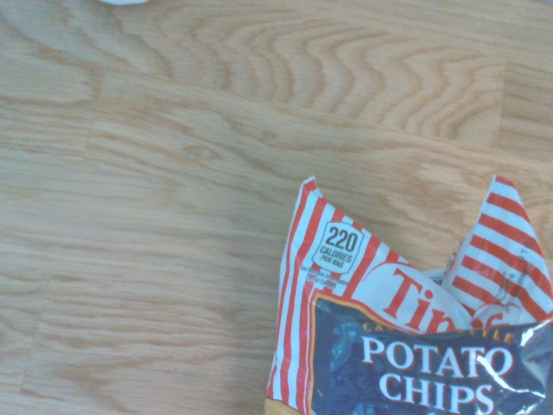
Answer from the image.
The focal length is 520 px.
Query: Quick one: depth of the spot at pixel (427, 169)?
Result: That's 9.9 inches.
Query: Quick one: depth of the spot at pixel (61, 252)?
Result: That's 8.8 inches.
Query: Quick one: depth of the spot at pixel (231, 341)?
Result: That's 8.8 inches.
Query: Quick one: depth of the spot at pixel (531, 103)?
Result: That's 10.5 inches.
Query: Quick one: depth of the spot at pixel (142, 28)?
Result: That's 9.7 inches.
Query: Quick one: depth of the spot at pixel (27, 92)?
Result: That's 9.2 inches.
